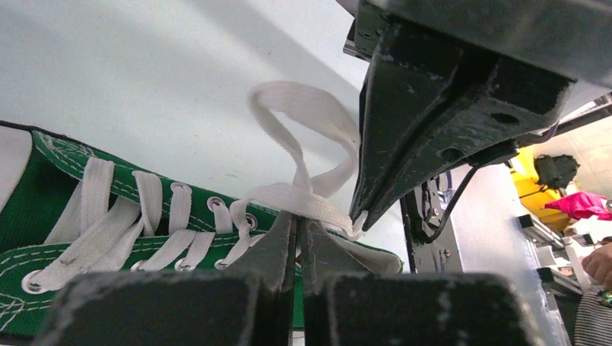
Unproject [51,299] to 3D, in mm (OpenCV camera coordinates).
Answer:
(-25, 13, 32)

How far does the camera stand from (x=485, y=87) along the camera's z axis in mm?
86

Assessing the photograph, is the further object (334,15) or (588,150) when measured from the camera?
(588,150)

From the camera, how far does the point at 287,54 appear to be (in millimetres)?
356

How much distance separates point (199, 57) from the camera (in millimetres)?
266

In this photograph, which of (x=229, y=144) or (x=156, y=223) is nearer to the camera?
(x=156, y=223)

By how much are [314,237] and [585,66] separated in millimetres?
79

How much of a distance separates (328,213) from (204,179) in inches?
5.07

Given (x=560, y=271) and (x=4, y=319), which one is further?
(x=560, y=271)

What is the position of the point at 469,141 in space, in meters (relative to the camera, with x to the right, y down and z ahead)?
(0.057, -0.011, 0.113)

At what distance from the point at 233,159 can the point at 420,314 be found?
23.0 cm

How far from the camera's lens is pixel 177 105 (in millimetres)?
234

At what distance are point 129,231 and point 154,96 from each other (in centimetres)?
12.7

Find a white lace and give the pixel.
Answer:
[315, 205]

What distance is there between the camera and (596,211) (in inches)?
81.47

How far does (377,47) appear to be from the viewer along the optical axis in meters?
0.091

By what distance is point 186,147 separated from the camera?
0.226 metres

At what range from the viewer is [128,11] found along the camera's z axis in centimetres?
23.4
